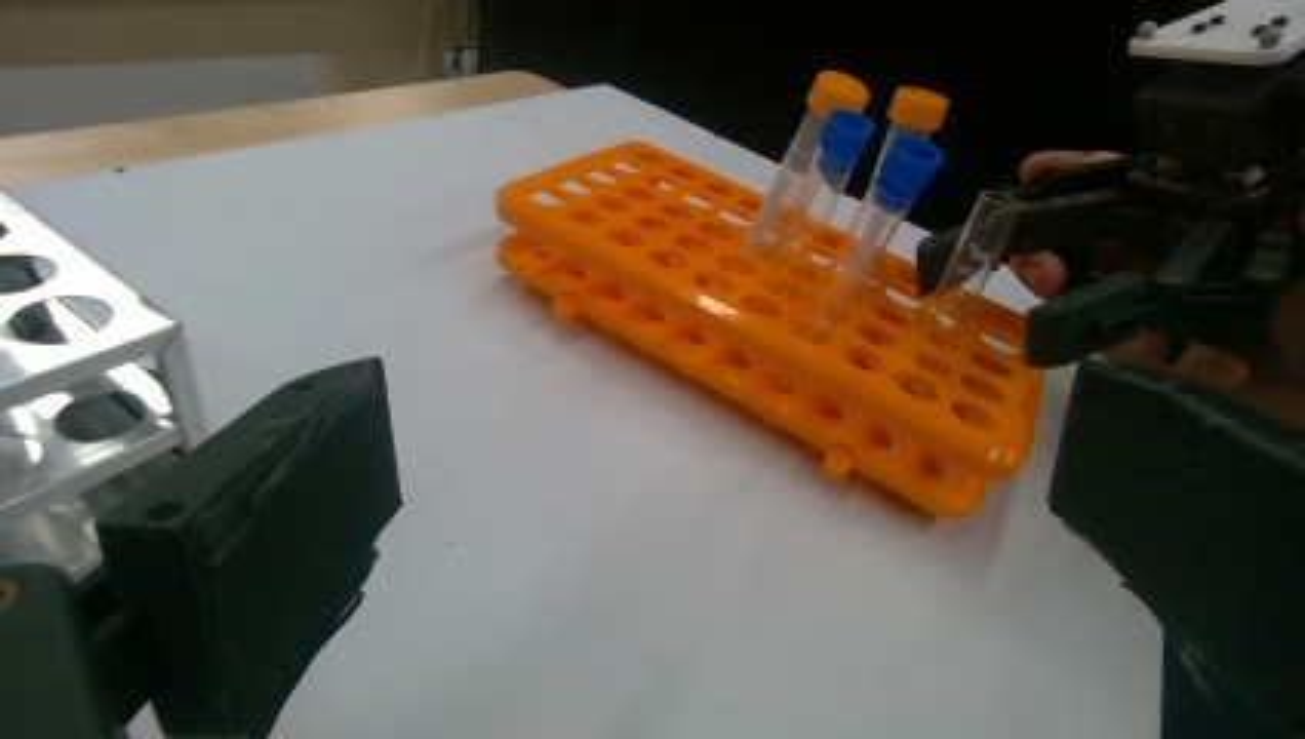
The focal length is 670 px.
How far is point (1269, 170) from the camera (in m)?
0.241
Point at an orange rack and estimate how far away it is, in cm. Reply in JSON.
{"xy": [912, 407], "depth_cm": 24.1}
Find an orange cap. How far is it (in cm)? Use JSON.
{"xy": [841, 93], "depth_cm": 24.7}
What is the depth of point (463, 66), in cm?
181.2
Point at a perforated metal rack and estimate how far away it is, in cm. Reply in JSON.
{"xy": [60, 337], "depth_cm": 14.7}
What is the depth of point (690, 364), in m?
0.283
